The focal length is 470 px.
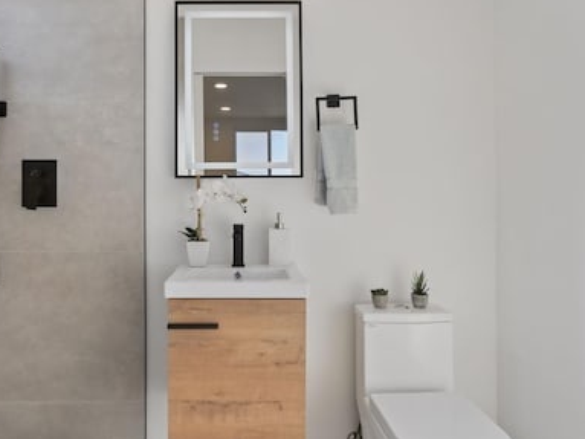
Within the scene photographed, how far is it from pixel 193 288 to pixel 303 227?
662 mm

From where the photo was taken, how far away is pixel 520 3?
199 centimetres

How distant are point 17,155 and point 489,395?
2.34 m

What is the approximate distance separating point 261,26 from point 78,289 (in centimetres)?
141

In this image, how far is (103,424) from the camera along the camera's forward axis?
204 cm

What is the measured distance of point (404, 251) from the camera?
2182mm

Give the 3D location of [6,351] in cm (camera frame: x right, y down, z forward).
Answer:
(-124, 57, 198)

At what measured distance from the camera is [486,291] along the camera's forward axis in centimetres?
224

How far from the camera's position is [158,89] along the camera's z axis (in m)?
2.03

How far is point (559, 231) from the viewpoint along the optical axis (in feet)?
5.94

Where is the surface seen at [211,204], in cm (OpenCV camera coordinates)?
(-37, -7, 208)

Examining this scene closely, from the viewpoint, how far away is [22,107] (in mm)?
1931

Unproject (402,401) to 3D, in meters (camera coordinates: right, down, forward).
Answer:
(0.39, 0.65, 1.79)

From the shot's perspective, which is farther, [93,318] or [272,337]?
[93,318]

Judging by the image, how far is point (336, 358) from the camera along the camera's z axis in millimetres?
2167

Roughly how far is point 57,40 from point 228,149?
0.88 metres

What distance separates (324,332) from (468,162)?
996 millimetres

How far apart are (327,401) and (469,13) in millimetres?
1850

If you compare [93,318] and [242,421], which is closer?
[242,421]

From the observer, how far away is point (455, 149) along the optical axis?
2.19m

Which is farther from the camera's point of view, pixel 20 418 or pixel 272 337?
pixel 20 418
